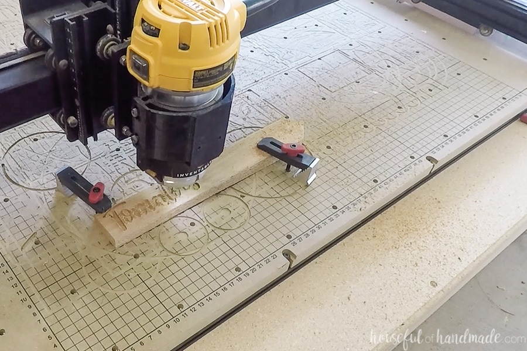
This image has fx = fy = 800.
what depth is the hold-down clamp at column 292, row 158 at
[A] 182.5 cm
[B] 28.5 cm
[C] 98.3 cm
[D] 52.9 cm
C
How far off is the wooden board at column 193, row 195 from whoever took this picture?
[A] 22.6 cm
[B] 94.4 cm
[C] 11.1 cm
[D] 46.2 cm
B
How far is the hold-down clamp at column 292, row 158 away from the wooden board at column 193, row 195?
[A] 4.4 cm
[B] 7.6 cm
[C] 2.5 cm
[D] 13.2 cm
D
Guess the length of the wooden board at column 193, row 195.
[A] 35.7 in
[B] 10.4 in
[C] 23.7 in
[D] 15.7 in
B
